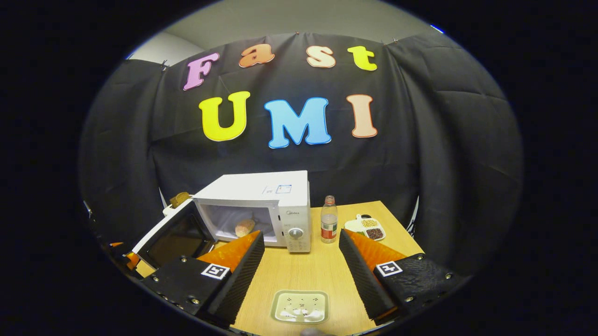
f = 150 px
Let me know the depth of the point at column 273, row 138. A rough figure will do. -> Approximately 78 cm.
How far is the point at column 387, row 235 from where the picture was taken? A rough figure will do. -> Approximately 48 cm.
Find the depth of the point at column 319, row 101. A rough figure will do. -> Approximately 74 cm.
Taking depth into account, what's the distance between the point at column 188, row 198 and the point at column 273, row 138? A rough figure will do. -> Approximately 57 cm.
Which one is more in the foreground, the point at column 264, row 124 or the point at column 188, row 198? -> The point at column 188, row 198.
